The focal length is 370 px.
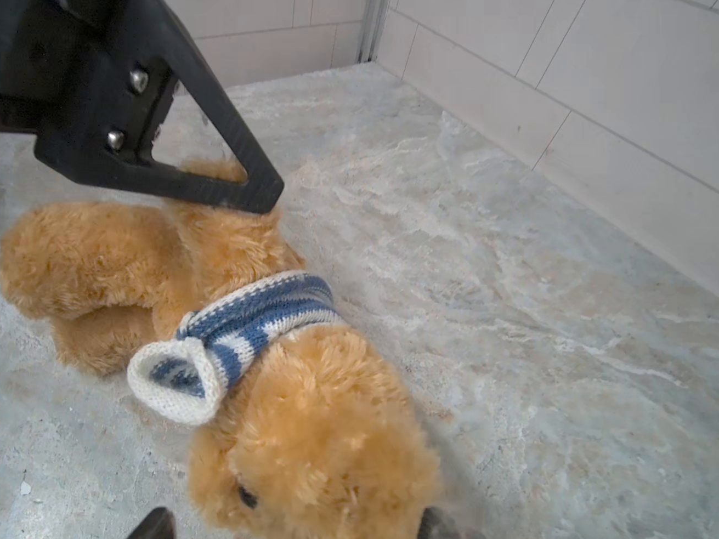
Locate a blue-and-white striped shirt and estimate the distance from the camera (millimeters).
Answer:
(266, 311), 143 millimeters

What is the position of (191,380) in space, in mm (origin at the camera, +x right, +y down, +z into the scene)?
(-67, 41, 134)

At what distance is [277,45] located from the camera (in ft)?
2.291

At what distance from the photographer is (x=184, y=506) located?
217 mm

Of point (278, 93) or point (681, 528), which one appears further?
point (278, 93)

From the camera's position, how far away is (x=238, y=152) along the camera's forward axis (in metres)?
0.148

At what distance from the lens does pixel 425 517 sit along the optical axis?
0.272 feet

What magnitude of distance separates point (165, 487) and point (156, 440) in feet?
0.110

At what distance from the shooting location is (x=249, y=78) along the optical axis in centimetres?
69.6

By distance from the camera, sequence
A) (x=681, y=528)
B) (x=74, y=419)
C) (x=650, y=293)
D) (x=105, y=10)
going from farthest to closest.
(x=650, y=293) → (x=681, y=528) → (x=74, y=419) → (x=105, y=10)

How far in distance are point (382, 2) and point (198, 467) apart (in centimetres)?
82.5

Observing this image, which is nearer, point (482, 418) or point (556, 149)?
point (482, 418)

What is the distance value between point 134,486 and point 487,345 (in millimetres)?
321

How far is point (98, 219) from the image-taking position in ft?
0.573

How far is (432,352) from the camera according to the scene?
354mm

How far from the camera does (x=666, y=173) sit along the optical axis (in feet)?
1.777

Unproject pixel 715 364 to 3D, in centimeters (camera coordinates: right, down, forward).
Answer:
(34.2, 9.2, 43.2)

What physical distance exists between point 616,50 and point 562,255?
24.4 centimetres
